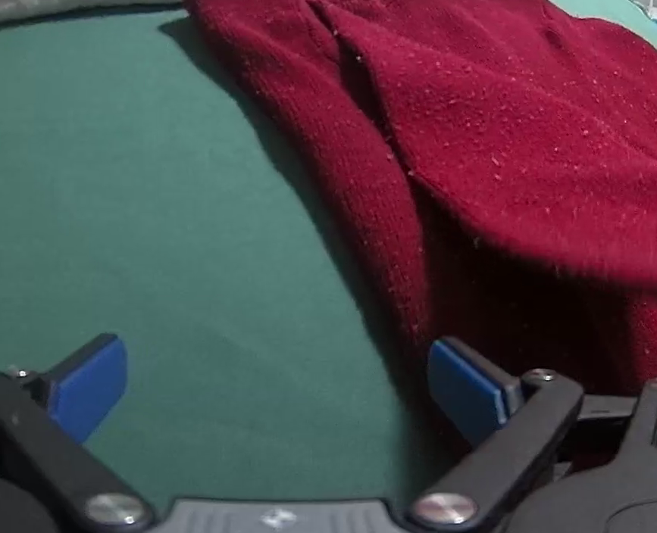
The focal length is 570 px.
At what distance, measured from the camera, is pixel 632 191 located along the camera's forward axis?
26.0 centimetres

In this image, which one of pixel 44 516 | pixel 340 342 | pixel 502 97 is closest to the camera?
pixel 44 516

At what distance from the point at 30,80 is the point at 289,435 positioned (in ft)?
0.82

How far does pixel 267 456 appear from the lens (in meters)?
0.19

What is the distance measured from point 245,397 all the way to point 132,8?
11.65 inches

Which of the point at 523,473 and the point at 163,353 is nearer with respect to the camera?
the point at 523,473

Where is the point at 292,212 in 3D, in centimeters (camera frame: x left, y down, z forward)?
(1.6, -2.5, 26.1)

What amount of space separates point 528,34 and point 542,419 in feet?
1.37

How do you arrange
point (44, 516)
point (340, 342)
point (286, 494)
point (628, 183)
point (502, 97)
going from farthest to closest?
point (502, 97), point (628, 183), point (340, 342), point (286, 494), point (44, 516)

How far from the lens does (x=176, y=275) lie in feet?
0.75

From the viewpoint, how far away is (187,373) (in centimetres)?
20.2

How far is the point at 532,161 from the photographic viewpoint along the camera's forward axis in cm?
28.5

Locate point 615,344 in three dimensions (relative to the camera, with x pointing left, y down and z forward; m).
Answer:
(-0.132, 0.038, 0.234)

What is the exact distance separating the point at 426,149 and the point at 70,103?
0.644 ft

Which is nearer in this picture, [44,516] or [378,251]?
[44,516]

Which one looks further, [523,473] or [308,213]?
[308,213]

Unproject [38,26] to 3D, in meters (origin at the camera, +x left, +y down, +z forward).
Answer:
(0.197, -0.161, 0.322)

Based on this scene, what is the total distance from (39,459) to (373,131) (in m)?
0.24

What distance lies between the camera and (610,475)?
6.8 cm

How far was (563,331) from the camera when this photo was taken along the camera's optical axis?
0.23 m

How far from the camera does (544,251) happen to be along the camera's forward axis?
0.23 meters

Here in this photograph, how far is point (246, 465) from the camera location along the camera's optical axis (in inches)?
7.29
